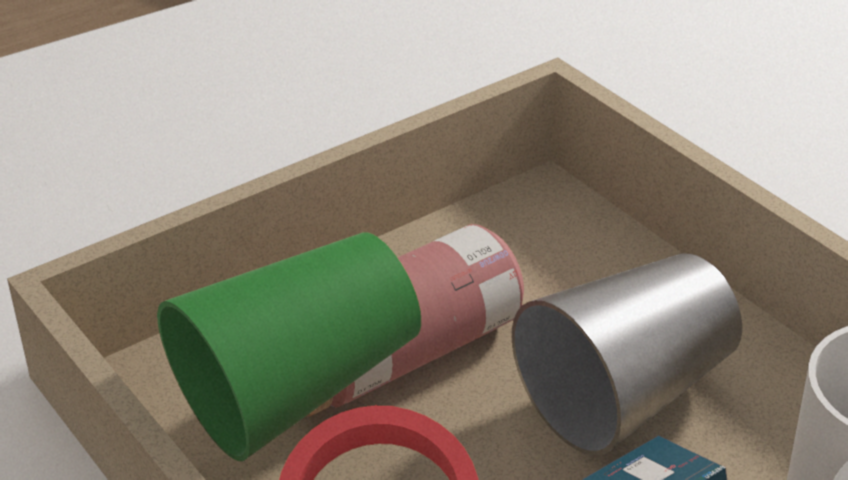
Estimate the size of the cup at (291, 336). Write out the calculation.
Real span ≈ 13.5 cm
Edges: (182, 391), (409, 278)
Span in the image = √((409 - 182)² + (391 - 278)²) = 254 px
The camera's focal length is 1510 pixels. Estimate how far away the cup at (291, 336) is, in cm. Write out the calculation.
Depth = focal length · real span / span in the image = 1510 · 13.5 / 254 = 80.3 cm
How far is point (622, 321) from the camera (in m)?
0.788
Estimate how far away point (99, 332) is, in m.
0.885
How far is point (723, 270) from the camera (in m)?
0.941
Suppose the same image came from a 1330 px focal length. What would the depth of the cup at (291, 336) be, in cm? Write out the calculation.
Depth = focal length · real span / span in the image = 1330 · 13.5 / 254 = 70.7 cm
